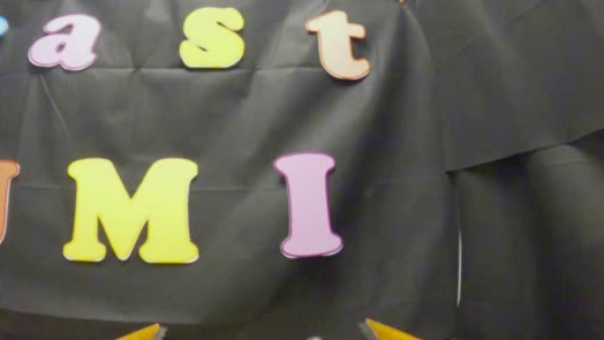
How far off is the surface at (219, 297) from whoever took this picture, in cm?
Estimated at 84.2cm.
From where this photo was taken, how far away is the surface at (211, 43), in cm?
102.8cm.
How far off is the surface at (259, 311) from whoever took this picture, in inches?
Approximately 33.9in.
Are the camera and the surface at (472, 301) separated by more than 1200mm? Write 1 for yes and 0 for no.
0
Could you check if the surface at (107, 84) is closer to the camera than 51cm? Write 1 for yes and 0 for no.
0
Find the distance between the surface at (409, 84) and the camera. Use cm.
It's 111.6cm away.
